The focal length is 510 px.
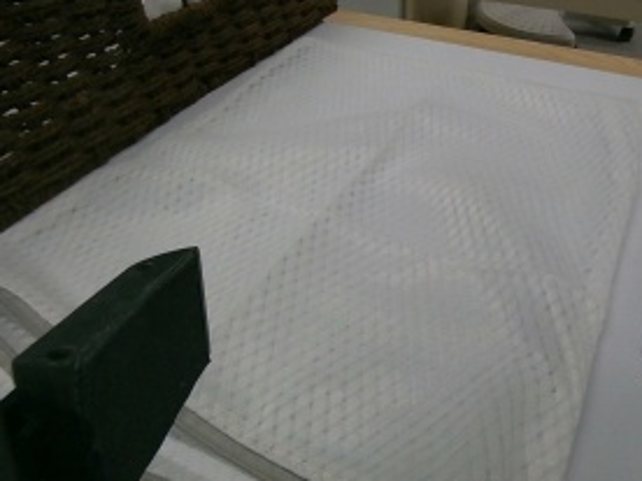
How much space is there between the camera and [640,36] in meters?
1.624

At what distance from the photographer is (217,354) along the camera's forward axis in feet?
0.693

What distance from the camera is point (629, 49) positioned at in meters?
1.572

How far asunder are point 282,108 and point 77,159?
131 millimetres

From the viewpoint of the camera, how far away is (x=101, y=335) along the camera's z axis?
0.069 meters

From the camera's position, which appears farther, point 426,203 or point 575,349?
point 426,203

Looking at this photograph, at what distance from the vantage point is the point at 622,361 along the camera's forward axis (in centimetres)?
18.8

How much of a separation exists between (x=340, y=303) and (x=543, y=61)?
0.949 ft

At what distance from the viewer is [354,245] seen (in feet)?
0.819

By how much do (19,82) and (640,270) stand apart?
313 mm

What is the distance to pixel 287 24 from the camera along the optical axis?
421mm

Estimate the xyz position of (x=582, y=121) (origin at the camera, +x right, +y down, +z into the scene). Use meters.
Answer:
(0.172, -0.078, 0.313)

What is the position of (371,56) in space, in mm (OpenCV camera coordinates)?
(42, -150, 409)

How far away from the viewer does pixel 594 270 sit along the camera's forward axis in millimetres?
222

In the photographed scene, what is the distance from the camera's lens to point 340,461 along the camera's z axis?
173mm

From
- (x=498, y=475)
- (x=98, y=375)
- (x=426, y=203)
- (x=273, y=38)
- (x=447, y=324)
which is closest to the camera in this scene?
(x=98, y=375)

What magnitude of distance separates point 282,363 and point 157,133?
0.664 feet

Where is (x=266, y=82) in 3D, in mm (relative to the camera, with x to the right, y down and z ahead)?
(-40, -119, 386)

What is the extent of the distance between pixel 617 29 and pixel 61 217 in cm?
186.8

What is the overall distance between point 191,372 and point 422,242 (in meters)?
0.172

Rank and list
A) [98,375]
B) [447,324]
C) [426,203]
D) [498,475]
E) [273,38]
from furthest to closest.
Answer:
[273,38]
[426,203]
[447,324]
[498,475]
[98,375]

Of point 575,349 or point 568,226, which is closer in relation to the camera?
point 575,349

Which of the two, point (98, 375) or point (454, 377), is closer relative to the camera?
point (98, 375)
